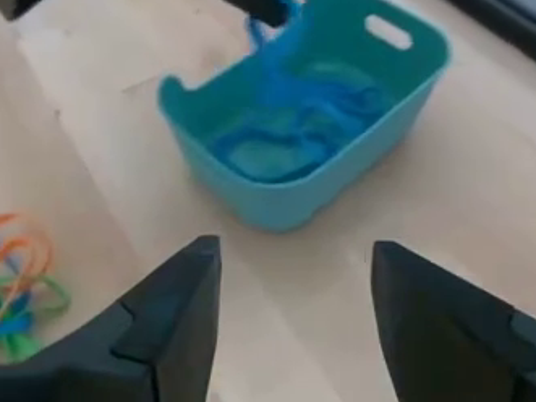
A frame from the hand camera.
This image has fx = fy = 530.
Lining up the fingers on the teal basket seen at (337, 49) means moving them 5 cm right and 1 cm up.
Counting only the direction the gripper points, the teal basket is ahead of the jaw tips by 26 cm.
